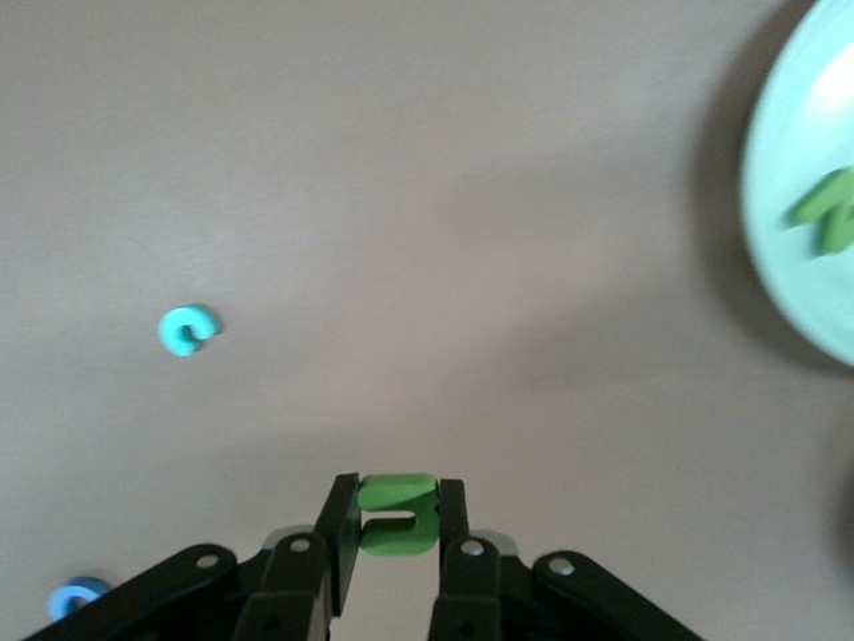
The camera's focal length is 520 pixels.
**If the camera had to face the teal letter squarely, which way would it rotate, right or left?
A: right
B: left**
B

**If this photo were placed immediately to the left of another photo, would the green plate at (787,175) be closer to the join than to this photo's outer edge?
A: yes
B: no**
A

